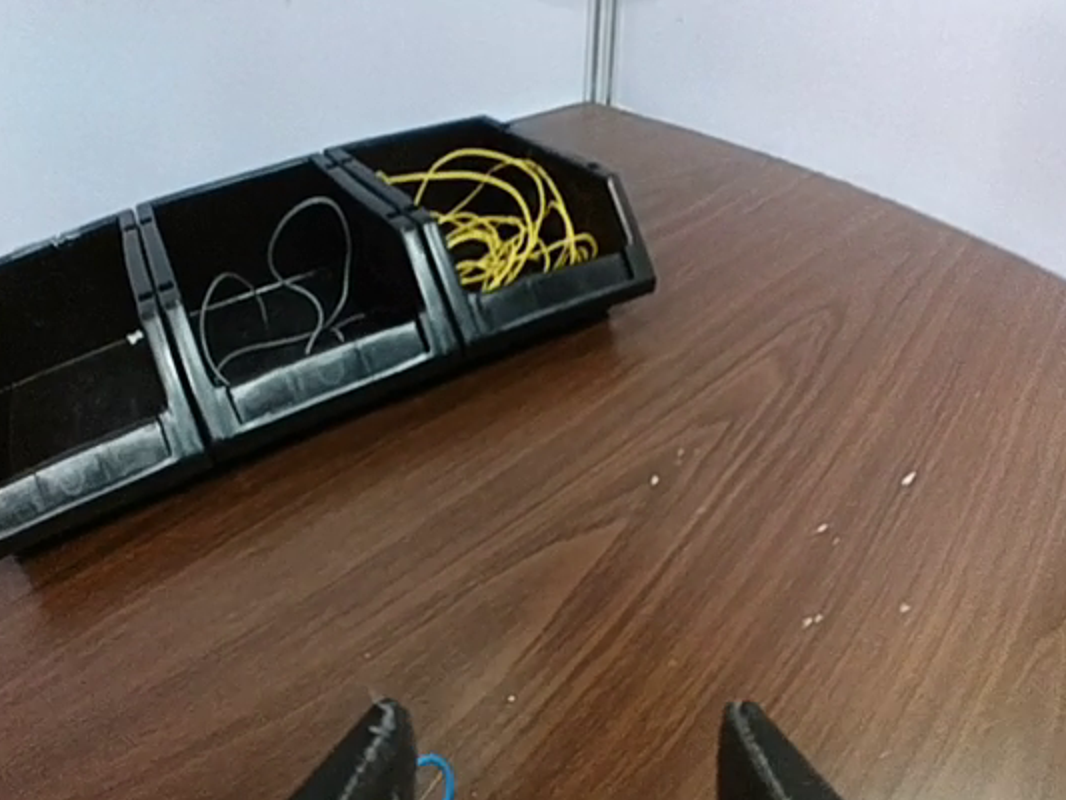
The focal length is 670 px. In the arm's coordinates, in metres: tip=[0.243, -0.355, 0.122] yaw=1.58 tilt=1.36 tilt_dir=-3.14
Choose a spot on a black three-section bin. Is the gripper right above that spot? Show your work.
Black three-section bin: at (153, 345)
Spot straight below the gripper: below the picture
Offset right in the picture ≈ -0.166 m
Offset up in the picture ≈ 0.157 m
Picture right, in the arm's axes = (cos(yaw), sin(yaw)) = (cos(1.58), sin(1.58)) = (-0.009, 1.000)
Picture up, in the arm's axes = (-sin(yaw), cos(yaw)) = (-1.000, -0.009)
Move = offset right × picture right + offset up × picture up = -0.166 × (-0.009, 1.000) + 0.157 × (-1.000, -0.009) = (-0.156, -0.167) m
New position = tip + move = (0.243, -0.355) + (-0.156, -0.167) = (0.087, -0.522) m
Length of the move = √((-0.156)² + (-0.167)²) = 0.229 m
Lined up (within 0.02 m)? 0.229 ≥ 0.02, so no
